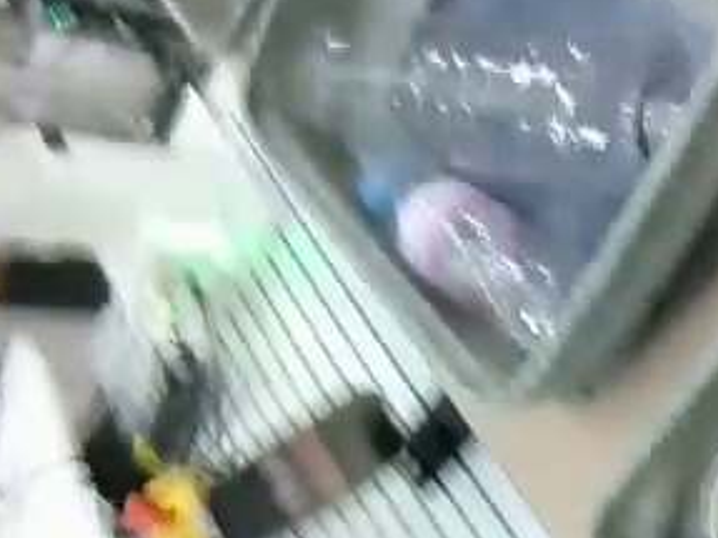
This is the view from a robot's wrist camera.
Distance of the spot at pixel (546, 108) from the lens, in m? roughly 0.484 m
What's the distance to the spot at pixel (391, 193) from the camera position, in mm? roughly 546 mm
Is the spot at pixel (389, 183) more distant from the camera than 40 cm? yes
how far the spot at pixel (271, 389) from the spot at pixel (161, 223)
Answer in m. roughly 0.201 m
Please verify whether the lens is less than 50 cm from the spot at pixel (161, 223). no
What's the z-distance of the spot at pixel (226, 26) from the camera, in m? roughly 0.676 m
